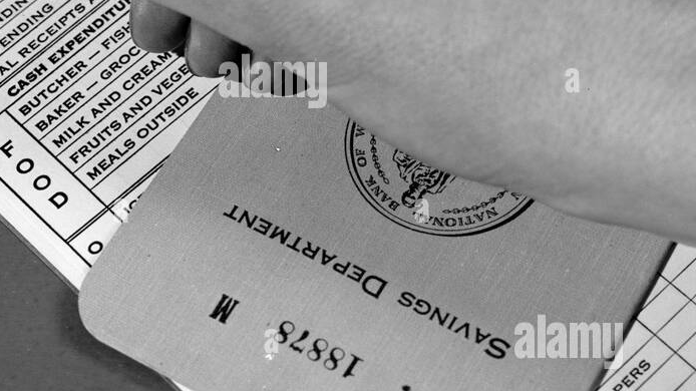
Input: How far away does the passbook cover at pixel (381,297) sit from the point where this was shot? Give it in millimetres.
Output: 392
